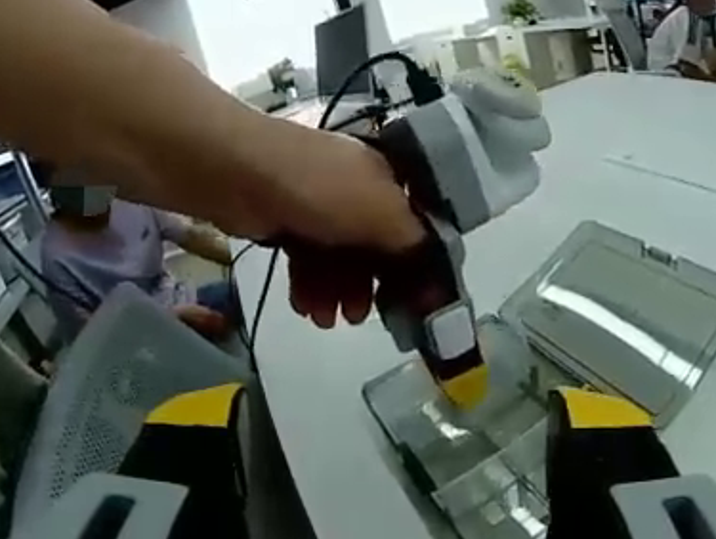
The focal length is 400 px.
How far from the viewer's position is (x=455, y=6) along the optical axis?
4052mm

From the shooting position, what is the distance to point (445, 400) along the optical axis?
302 millimetres

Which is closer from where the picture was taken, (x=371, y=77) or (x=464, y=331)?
(x=464, y=331)

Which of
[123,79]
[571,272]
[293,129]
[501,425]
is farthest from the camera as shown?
[571,272]

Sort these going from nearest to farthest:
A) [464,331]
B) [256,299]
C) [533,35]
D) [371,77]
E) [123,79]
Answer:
1. [123,79]
2. [464,331]
3. [256,299]
4. [371,77]
5. [533,35]

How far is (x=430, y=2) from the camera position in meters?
3.985

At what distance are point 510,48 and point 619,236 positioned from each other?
152.66 inches

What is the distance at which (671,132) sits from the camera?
1.751ft

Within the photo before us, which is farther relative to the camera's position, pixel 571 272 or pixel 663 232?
pixel 663 232

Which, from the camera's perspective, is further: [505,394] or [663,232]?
[663,232]

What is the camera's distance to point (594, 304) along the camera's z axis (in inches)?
10.32

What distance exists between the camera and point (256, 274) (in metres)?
0.588

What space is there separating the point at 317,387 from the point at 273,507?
0.124 meters

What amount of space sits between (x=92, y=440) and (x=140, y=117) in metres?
0.218

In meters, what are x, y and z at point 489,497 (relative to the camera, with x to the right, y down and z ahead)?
(0.080, 0.150, 0.220)

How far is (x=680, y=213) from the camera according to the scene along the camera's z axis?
363 mm

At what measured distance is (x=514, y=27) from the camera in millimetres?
3136

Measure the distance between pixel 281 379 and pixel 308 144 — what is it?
28.4 centimetres

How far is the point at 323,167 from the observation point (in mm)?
161

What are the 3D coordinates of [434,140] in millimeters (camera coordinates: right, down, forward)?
(34, -58, 172)

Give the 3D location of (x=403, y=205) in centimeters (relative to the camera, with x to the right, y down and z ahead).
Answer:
(2.1, -2.9, 17.8)

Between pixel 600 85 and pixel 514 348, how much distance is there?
1024 mm

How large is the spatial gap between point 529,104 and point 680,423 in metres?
0.238
